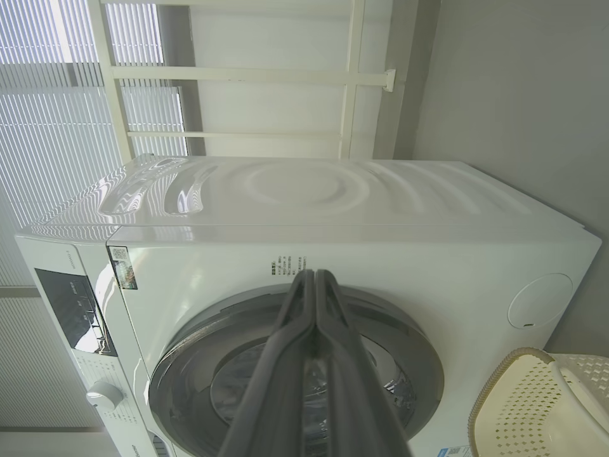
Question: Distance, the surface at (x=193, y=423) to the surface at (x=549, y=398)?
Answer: approximately 59.2 centimeters

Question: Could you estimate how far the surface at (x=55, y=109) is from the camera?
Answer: approximately 127.4 centimeters

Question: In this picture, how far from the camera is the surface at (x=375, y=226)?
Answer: approximately 45.8 centimeters

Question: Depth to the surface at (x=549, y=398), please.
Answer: approximately 47.0 centimeters

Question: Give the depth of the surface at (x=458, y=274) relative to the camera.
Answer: approximately 43.5 centimeters

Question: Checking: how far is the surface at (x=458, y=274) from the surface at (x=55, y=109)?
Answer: approximately 158.6 centimeters

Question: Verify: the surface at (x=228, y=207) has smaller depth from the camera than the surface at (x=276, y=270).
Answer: no

